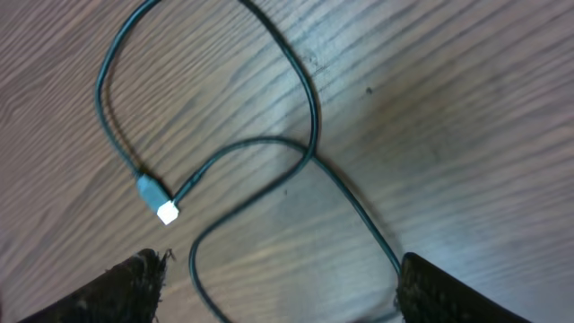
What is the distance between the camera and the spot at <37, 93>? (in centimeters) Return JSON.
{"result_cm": 23.6}
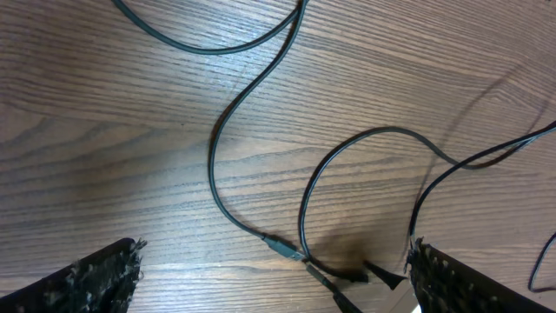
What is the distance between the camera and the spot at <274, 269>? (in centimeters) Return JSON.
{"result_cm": 28.7}
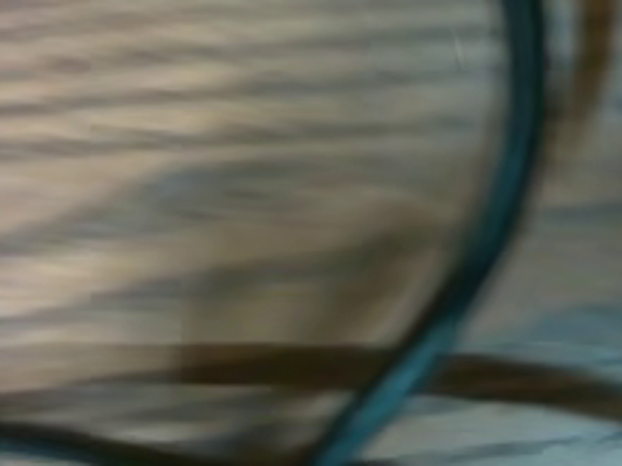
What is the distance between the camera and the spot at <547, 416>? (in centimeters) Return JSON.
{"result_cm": 10.5}
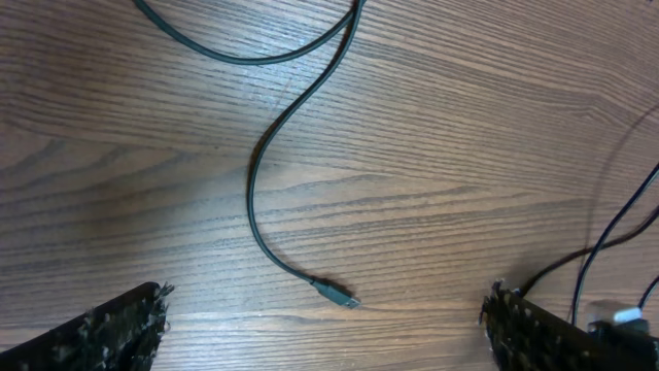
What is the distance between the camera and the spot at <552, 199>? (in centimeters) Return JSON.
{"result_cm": 33.8}
